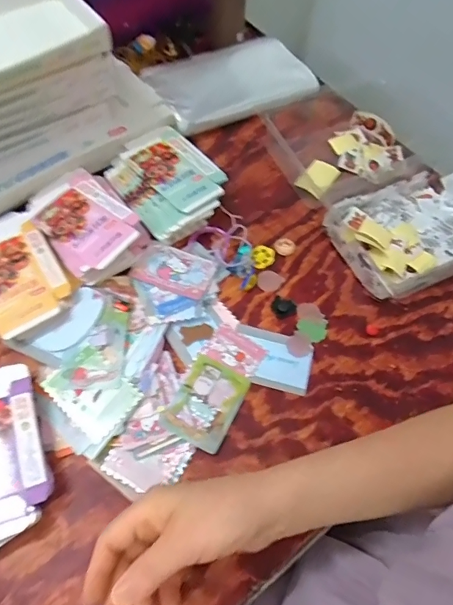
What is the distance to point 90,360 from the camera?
1.515 ft

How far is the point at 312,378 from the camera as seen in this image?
1.589 ft

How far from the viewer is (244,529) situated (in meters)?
0.287

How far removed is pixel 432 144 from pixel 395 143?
1.339ft

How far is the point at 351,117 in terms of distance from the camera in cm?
68.8

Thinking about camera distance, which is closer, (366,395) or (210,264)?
(366,395)

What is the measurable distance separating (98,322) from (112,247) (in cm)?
8.4

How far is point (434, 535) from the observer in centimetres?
28.9

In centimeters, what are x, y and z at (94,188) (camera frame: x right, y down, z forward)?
(-15.9, -13.8, 54.6)

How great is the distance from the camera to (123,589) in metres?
0.288

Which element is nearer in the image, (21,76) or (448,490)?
(448,490)

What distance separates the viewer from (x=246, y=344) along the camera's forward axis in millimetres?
496

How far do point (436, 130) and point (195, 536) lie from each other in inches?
36.13

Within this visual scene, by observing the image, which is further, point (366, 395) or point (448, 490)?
point (366, 395)

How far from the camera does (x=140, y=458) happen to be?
1.403ft

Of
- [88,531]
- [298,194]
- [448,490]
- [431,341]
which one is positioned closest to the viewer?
[448,490]

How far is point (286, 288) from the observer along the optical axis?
0.549 metres

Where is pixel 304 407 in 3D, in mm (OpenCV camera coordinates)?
(81, 109, 470)

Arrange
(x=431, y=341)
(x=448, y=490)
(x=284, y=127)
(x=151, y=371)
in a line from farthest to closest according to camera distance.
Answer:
(x=284, y=127), (x=431, y=341), (x=151, y=371), (x=448, y=490)

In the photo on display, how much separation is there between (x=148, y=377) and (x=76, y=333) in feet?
0.307

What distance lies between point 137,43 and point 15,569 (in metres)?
0.724

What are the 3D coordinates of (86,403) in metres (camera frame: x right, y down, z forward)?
(-0.137, 0.098, 0.443)

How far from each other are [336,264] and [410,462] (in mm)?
285
